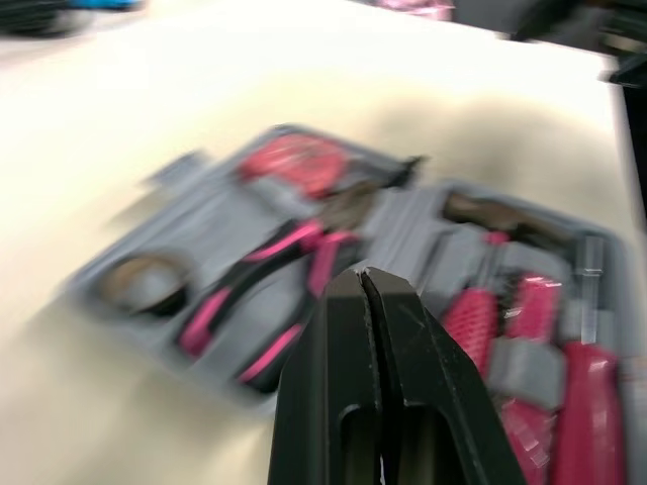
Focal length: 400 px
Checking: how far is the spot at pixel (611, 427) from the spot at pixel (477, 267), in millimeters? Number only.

91

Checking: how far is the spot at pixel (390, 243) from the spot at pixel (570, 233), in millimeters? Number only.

119

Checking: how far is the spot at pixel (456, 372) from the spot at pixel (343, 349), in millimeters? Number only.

18

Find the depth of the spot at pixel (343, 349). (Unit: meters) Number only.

0.063

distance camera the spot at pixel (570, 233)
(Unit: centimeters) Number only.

24.4

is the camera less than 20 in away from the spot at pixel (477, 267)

Yes.

